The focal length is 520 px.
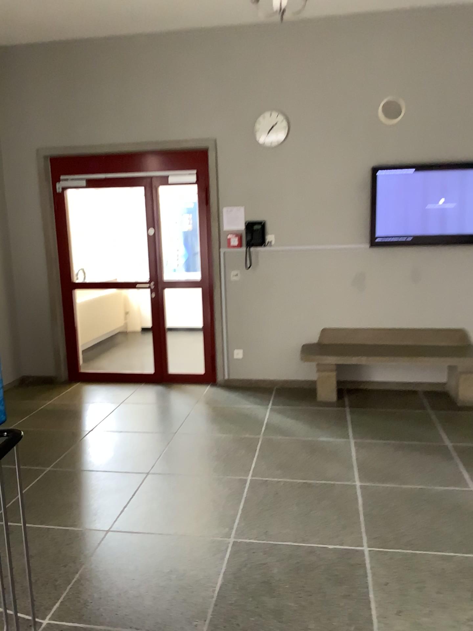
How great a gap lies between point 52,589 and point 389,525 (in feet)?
5.66

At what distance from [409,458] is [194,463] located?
148 cm

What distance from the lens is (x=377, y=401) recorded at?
15.5 ft

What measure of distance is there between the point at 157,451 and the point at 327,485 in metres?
1.29

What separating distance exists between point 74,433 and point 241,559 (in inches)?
83.8

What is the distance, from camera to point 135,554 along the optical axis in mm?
2645

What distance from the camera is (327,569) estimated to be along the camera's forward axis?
248 centimetres

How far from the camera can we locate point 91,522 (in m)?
2.95

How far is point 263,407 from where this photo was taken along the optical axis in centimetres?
481

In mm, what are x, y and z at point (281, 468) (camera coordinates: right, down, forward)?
(306, 1076, 3537)

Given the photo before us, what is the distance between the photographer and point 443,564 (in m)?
2.49

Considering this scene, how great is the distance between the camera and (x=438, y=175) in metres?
4.74

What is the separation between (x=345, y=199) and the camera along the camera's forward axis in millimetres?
4992

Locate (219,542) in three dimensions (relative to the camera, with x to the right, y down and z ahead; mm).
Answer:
(-84, 1210, 2719)

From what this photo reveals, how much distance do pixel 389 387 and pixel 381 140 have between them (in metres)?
2.32

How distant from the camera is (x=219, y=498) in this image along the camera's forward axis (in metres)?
3.17

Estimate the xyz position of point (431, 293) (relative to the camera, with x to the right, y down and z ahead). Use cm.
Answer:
(186, -15, 500)

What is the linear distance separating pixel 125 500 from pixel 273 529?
939mm
